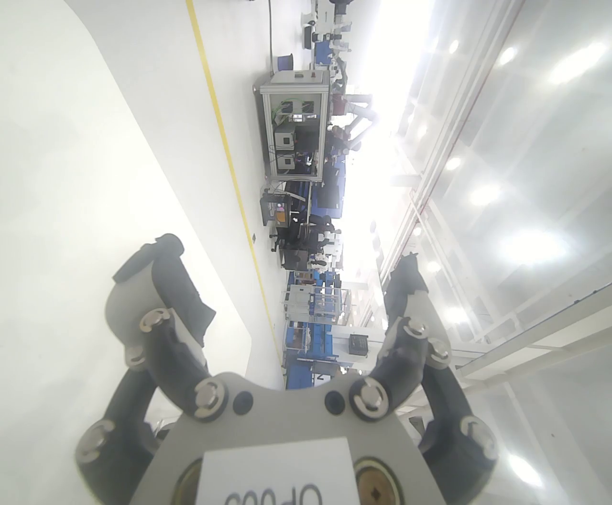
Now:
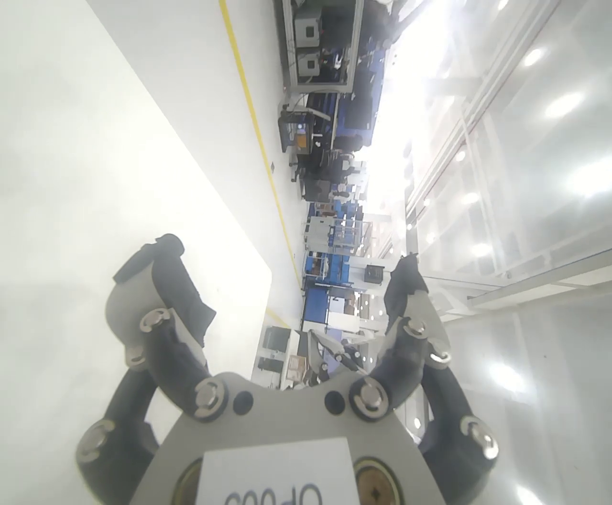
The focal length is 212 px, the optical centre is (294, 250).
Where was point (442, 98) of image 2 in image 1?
[394, 189]
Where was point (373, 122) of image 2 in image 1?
[341, 203]
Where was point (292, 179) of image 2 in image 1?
[272, 248]
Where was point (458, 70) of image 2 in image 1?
[402, 170]
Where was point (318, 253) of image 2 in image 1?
[299, 323]
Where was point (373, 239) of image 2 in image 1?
[353, 306]
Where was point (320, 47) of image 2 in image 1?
[294, 151]
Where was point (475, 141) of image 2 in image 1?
[426, 220]
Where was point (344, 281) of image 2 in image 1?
[328, 355]
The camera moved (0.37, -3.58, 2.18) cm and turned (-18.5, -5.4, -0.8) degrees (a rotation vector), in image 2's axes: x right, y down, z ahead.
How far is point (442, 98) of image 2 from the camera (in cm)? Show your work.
Match in image 1: (394, 189)
Lens distortion: small
Without the rotation = (394, 189) rotated by (18.5, 5.4, 0.8) degrees = (442, 99)
Parallax in y = 99 − 98 = 1 px, too small to triangulate
Depth by eye ≈ 553.3 cm
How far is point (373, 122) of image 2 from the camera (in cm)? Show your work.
Match in image 1: (341, 203)
Lens distortion: small
Without the rotation = (341, 203) rotated by (18.5, 5.4, 0.8) degrees = (372, 121)
Parallax in x = 372 − 373 = -1 px, too small to triangulate
Depth by eye ≈ 306.4 cm
